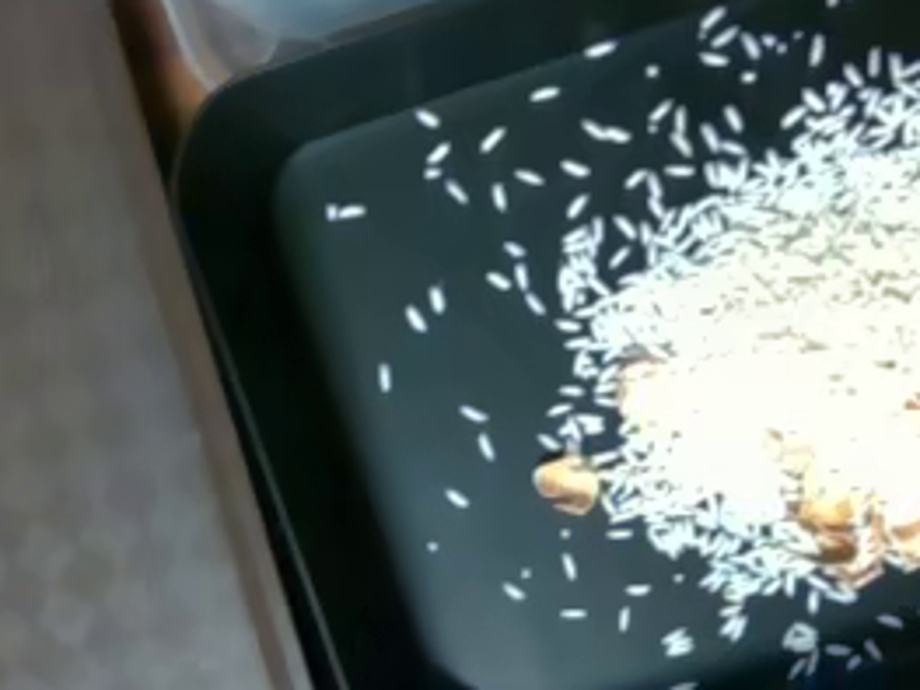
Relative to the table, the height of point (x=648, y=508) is 0 inches.
